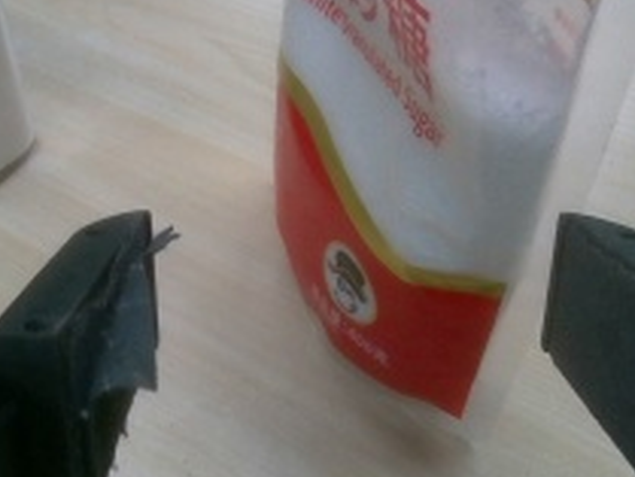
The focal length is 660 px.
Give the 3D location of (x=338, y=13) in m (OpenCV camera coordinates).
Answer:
(0.005, -0.050, 0.145)

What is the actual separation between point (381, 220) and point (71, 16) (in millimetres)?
253

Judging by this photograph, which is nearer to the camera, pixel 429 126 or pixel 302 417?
pixel 429 126

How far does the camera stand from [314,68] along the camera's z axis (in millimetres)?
159

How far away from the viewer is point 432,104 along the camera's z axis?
0.123 metres

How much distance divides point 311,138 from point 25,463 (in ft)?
0.369

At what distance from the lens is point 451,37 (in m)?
0.112

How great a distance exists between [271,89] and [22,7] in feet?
0.487

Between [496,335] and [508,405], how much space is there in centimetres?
5.3

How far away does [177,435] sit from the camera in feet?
0.583

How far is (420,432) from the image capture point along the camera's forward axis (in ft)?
0.599

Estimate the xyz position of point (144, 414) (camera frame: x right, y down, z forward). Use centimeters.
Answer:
(-4.7, 4.8, 18.1)

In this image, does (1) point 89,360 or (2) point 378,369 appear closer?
(1) point 89,360

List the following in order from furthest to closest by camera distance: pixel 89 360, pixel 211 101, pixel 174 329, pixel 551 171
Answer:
pixel 211 101
pixel 174 329
pixel 551 171
pixel 89 360

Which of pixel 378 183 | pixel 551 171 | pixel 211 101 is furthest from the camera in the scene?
pixel 211 101

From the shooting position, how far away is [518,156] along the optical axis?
11.6cm

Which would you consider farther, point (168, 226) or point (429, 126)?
point (168, 226)

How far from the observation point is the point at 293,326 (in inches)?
8.06

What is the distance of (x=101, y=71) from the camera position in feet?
0.967

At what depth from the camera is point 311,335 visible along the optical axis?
20.3 centimetres

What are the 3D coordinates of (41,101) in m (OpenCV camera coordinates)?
(-0.119, -0.059, 0.276)

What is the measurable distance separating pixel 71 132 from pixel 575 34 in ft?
0.706

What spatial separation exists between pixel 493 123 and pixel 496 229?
2.2 cm
